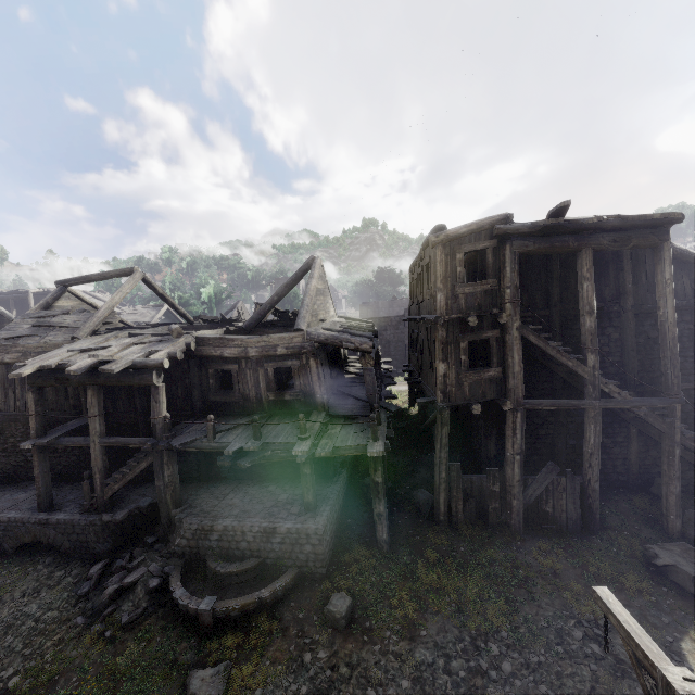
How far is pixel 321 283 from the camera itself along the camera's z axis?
661 inches

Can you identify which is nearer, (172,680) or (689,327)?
(172,680)

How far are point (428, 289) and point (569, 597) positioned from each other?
9800mm

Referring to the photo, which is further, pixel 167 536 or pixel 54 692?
pixel 167 536

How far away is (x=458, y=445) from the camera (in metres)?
15.9

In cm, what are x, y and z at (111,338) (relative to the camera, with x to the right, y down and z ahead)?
(-912, -36, 1342)

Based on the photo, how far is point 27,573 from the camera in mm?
11117

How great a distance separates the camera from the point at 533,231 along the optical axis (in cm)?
1052

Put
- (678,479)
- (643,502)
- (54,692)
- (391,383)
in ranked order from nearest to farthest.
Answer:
1. (54,692)
2. (678,479)
3. (643,502)
4. (391,383)

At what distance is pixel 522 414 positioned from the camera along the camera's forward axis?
10969 millimetres

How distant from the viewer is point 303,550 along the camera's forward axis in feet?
33.1

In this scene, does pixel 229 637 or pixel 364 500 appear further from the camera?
pixel 364 500

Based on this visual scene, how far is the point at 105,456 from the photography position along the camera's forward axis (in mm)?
11875

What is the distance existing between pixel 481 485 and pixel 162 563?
34.1 ft

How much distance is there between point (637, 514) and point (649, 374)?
4.91 m

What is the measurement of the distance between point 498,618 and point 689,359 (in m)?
11.2

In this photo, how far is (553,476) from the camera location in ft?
36.2

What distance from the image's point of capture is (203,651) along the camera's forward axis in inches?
337

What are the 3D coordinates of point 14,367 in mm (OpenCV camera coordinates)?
(-11015, 665, 11500)

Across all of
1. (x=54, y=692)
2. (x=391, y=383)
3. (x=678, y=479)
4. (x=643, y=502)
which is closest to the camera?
(x=54, y=692)

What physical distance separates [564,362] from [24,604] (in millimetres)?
17666

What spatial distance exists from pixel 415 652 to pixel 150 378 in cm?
1052

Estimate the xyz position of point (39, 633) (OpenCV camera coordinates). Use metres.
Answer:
(-8.26, 7.68, 9.33)
